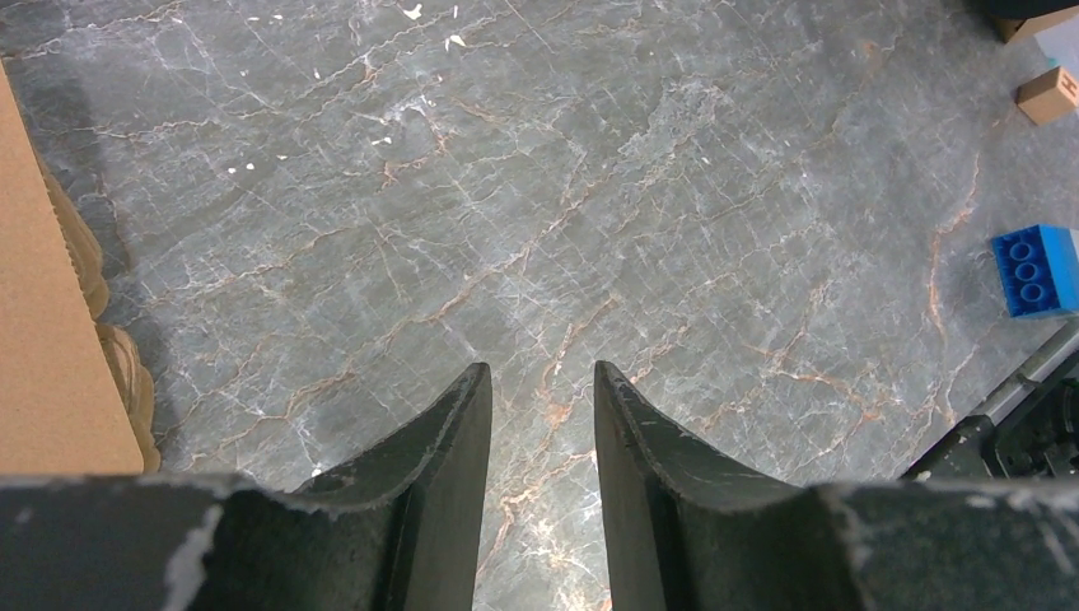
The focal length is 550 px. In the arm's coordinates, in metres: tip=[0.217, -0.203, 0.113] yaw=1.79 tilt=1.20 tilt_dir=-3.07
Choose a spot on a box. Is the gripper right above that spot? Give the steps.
Box: at (65, 427)
Going straight down, the gripper lands at: (460, 413)
Error right in the image ≈ -0.128 m
Error up in the image ≈ -0.013 m
Image right, in the arm's axes = (cos(yaw), sin(yaw)) = (cos(1.79), sin(1.79)) = (-0.217, 0.976)
Image up, in the arm's axes = (-sin(yaw), cos(yaw)) = (-0.976, -0.217)
Move = error right × image right + error up × image up = -0.128 × (-0.217, 0.976) + (-0.013) × (-0.976, -0.217) = (0.040, -0.122) m
New position = tip + move = (0.217, -0.203) + (0.040, -0.122) = (0.257, -0.325) m
Distance to move = √(0.040² + (-0.122)²) = 0.128 m
Lined up (within 0.02 m)? 0.128 ≥ 0.02, so no
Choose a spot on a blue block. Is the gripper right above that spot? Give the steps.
Blue block: at (1036, 251)
Going straight down, the gripper lands at: (460, 413)
Error right in the image ≈ 0.421 m
Error up in the image ≈ 0.128 m
Image right, in the arm's axes = (cos(yaw), sin(yaw)) = (cos(1.79), sin(1.79)) = (-0.217, 0.976)
Image up, in the arm's axes = (-sin(yaw), cos(yaw)) = (-0.976, -0.217)
Move = error right × image right + error up × image up = 0.421 × (-0.217, 0.976) + 0.128 × (-0.976, -0.217) = (-0.216, 0.383) m
New position = tip + move = (0.217, -0.203) + (-0.216, 0.383) = (0.001, 0.180) m
Distance to move = √((-0.216)² + 0.383²) = 0.440 m
Lined up (within 0.02 m)? 0.440 ≥ 0.02, so no
